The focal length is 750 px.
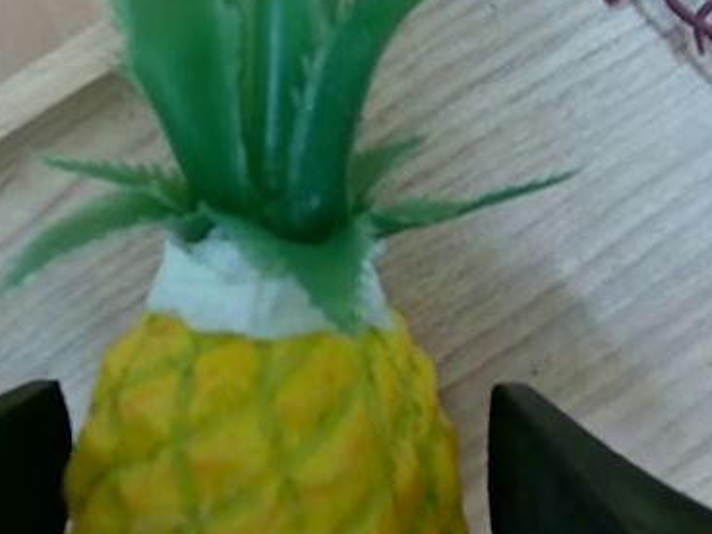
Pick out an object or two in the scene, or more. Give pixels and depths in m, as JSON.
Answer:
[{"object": "wooden tray", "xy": [666, 302], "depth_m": 0.140}, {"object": "pineapple", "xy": [264, 476], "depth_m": 0.087}]

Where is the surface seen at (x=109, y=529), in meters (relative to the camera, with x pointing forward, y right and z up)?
(0.091, -0.029, -0.031)

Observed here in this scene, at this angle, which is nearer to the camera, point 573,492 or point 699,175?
point 573,492

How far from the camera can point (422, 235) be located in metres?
0.14

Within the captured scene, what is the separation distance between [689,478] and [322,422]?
87 mm

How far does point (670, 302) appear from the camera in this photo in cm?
14.0

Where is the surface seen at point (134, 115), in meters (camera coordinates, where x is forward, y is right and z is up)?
(0.142, -0.042, 0.029)

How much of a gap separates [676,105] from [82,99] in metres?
0.11

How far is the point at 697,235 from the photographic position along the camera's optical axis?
139mm

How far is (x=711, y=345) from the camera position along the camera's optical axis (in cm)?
14.0

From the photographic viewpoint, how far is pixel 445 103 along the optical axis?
13.9cm

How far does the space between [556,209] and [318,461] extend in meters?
0.07

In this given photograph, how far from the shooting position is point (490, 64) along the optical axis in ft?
0.45

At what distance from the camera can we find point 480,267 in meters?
0.14

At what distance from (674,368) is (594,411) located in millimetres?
17

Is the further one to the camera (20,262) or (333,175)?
(20,262)

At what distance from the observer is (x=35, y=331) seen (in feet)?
0.48
